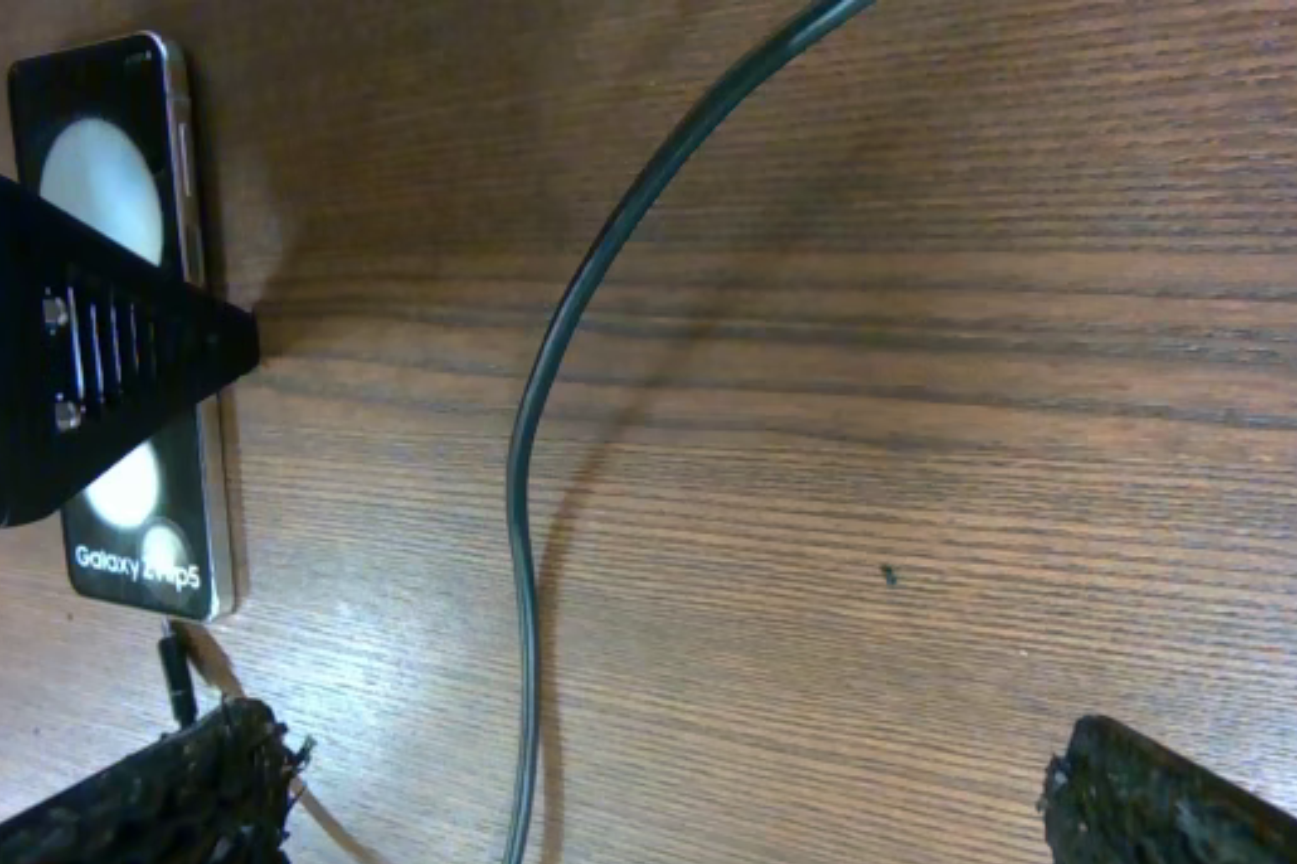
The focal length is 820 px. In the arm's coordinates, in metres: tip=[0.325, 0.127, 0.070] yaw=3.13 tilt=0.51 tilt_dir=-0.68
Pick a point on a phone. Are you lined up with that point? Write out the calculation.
Phone: at (99, 96)
Where the gripper would land: (833, 580)
Offset right in the picture ≈ -0.208 m
Offset up in the picture ≈ 0.115 m
Picture right, in the arm's axes = (cos(yaw), sin(yaw)) = (cos(3.13), sin(3.13)) = (-1.000, 0.012)
Picture up, in the arm's axes = (-sin(yaw), cos(yaw)) = (-0.012, -1.000)
Move = offset right × picture right + offset up × picture up = -0.208 × (-1.000, 0.012) + 0.115 × (-0.012, -1.000) = (0.207, -0.117) m
Target = tip + move = (0.325, 0.127) + (0.207, -0.117) = (0.532, 0.010) m
Length of the move = √(0.207² + (-0.117)²) = 0.238 m
Lined up (within 0.02 m)? 0.238 ≥ 0.02, so no
